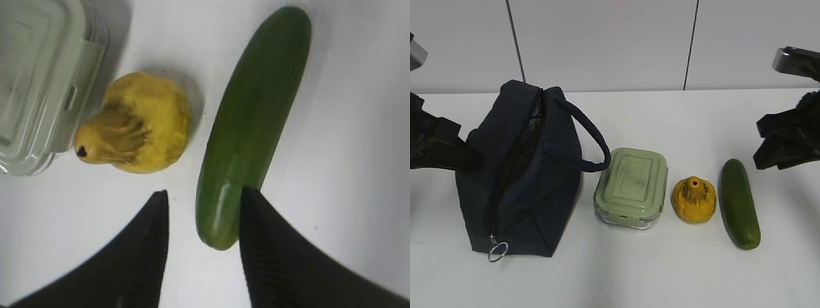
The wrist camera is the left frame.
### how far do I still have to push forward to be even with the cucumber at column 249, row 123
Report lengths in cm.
approx. 9.6cm

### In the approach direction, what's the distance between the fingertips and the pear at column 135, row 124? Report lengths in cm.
approx. 8.7cm

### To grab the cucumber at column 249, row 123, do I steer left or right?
right

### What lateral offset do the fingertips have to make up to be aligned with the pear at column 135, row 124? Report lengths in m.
left 0.041m

